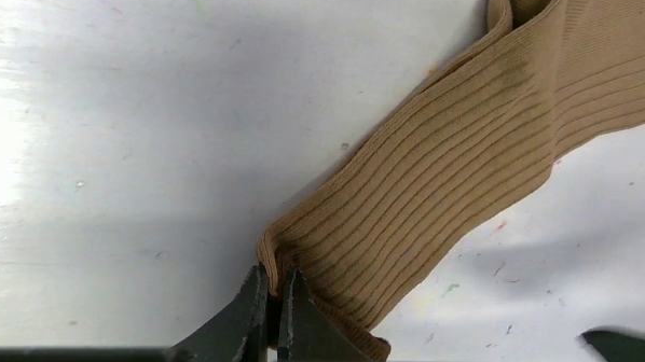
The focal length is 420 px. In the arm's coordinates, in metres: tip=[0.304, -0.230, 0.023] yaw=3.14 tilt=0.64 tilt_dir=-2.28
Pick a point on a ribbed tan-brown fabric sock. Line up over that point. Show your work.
Ribbed tan-brown fabric sock: pixel (552, 80)
Where the gripper would land: (271, 266)
Error right in the picture ≈ 0.125 m
Error up in the picture ≈ 0.063 m
Picture right, in the arm's axes = (cos(yaw), sin(yaw)) = (cos(3.14), sin(3.14)) = (-1.000, 0.002)
Picture up, in the arm's axes = (-sin(yaw), cos(yaw)) = (-0.002, -1.000)
Move = error right * picture right + error up * picture up = 0.125 * (-1.000, 0.002) + 0.063 * (-0.002, -1.000) = (-0.125, -0.063) m
Target = tip + move = (0.304, -0.230) + (-0.125, -0.063) = (0.179, -0.293) m
Length of the move = sqrt((-0.125)^2 + (-0.063)^2) = 0.140 m
Lined up before moving (within 0.02 m)? 0.140 >= 0.02, so no
